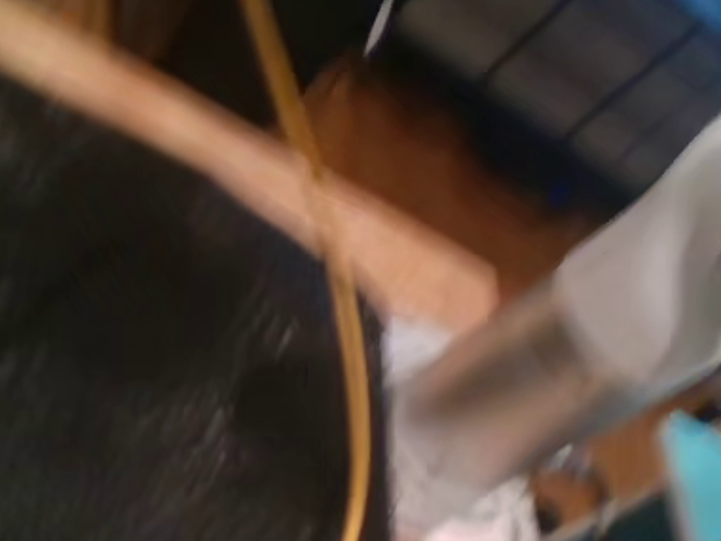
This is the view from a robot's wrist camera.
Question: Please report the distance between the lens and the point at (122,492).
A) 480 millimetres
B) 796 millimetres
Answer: A

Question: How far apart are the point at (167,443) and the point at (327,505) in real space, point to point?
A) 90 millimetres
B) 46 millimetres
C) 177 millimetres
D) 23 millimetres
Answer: A

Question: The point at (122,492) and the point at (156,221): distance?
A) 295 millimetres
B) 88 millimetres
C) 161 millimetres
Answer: C

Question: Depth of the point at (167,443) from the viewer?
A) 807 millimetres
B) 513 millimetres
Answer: B

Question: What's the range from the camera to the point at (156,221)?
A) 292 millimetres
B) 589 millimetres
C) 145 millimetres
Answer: B

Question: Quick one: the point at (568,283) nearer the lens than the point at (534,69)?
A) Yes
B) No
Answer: A

